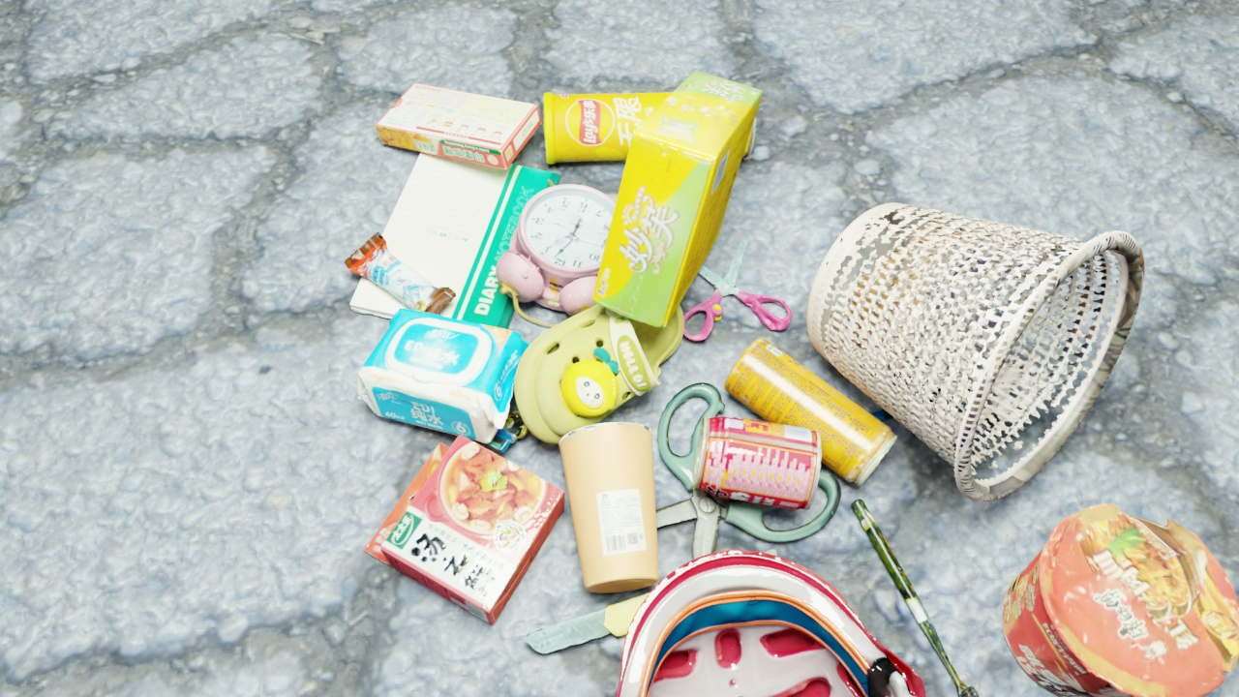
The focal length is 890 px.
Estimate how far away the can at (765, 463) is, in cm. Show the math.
Edges: (699, 450), (820, 469)
True size parallel to the image plane ≈ 9.9 cm
Size in the image = √((820 - 699)² + (469 - 450)²) = 122 px
Depth = focal length · true size / size in the image = 890 · 9.9 / 122 = 72.2 cm
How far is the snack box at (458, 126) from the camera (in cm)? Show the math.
Edges: (385, 112), (530, 138)
True size parallel to the image plane ≈ 15.1 cm
Size in the image = √((530 - 385)² + (138 - 112)²) = 147 px
Depth = focal length · true size / size in the image = 890 · 15.1 / 147 = 91.4 cm
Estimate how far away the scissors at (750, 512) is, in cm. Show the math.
Edges: (659, 510), (836, 509)
True size parallel to the image plane ≈ 15.0 cm
Size in the image = √((836 - 659)² + (510 - 509)²) = 177 px
Depth = focal length · true size / size in the image = 890 · 15.0 / 177 = 75.4 cm
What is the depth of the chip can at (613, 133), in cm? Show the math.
Edges: (544, 93), (670, 93)
True size parallel to the image plane ≈ 13.0 cm
Size in the image = 670 - 544 = 126 px
Depth = focal length · true size / size in the image = 890 · 13.0 / 126 = 91.8 cm
